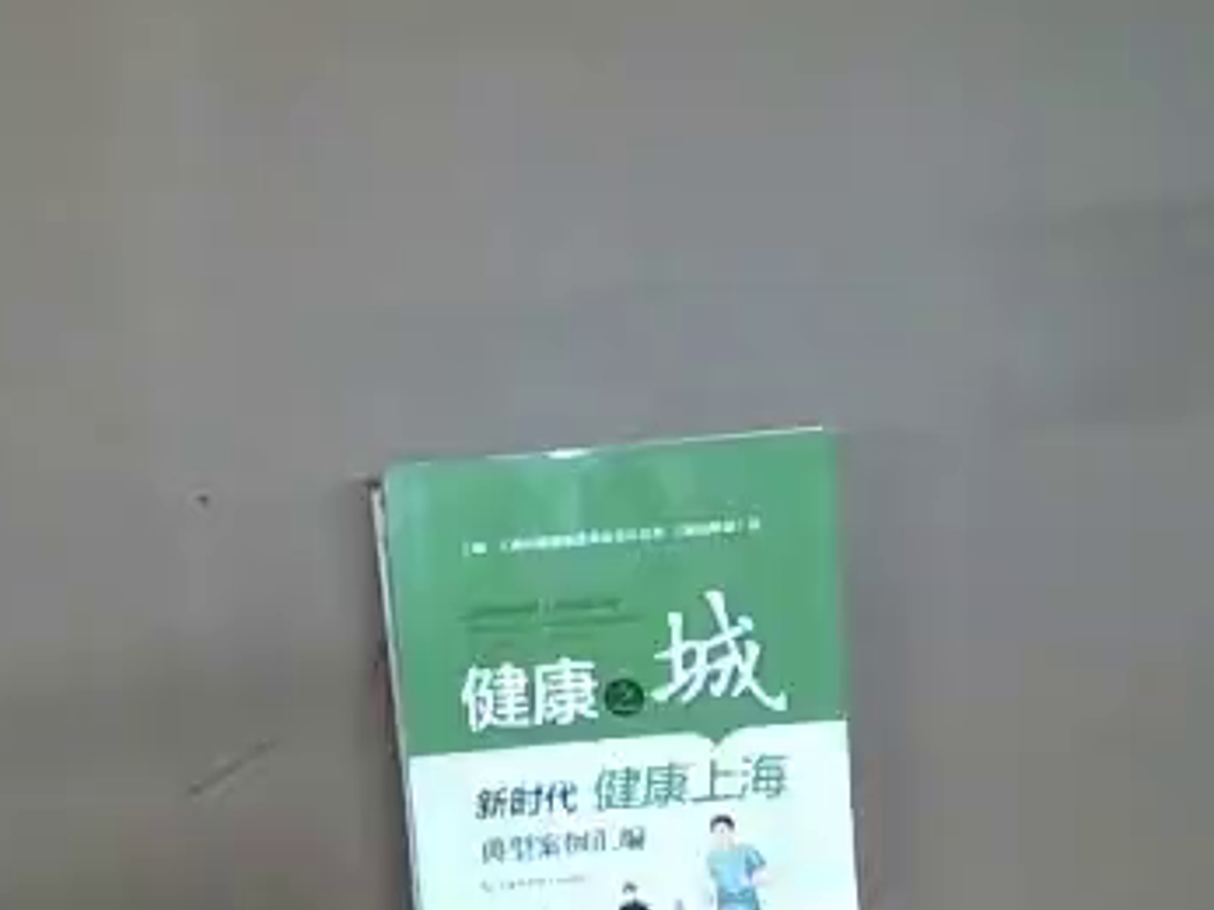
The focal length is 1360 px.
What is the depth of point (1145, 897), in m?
0.575
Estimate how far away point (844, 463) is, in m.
0.560
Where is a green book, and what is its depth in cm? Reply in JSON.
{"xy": [620, 757], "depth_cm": 52.7}
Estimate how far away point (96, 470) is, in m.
0.560
